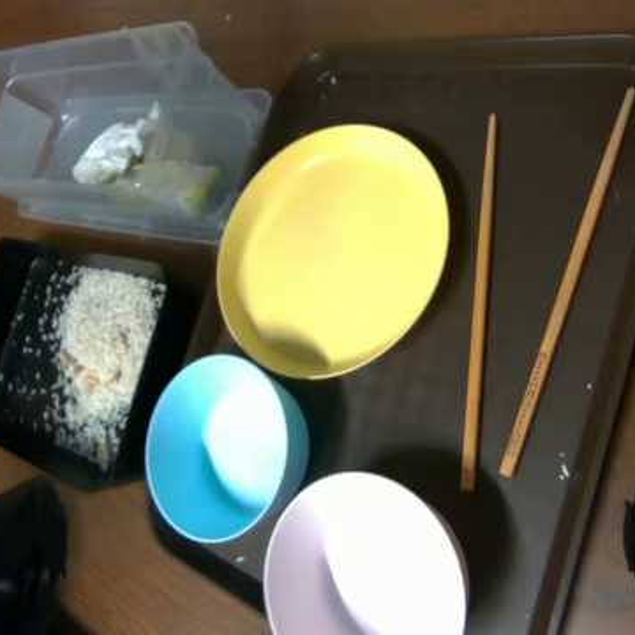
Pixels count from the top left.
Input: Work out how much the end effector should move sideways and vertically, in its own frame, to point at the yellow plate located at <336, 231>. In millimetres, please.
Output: Left: 3 millimeters / down: 47 millimeters
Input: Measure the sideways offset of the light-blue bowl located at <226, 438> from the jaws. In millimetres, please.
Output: Left: 83 millimeters
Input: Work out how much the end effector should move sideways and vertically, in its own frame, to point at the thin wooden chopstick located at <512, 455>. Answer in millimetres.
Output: Right: 97 millimeters / down: 133 millimeters
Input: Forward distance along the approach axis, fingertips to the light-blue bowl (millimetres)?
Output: Approximately 272 millimeters
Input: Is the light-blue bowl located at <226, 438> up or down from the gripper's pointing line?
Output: Down
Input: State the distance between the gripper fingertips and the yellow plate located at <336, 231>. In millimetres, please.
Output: Approximately 334 millimeters
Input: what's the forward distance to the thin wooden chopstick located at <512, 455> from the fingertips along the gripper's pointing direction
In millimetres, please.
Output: Approximately 186 millimeters
